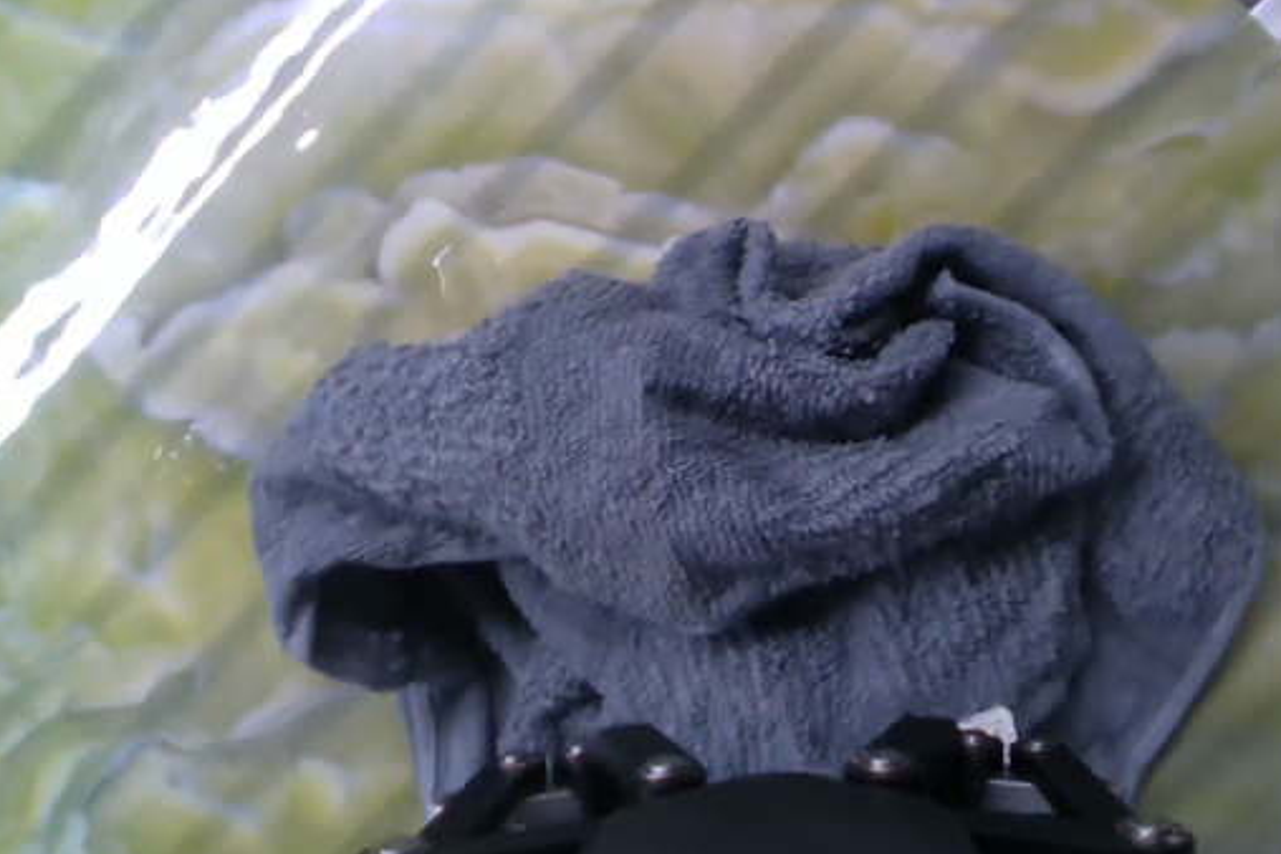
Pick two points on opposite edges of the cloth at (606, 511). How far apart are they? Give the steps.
Real size ≈ 27.5 cm
Edges: (254, 515), (1252, 504)
Size in the image = √((1252 − 254)² + (515 − 504)²) = 998 px
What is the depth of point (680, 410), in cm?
26.4
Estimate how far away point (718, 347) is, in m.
0.264
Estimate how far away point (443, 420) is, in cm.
27.3
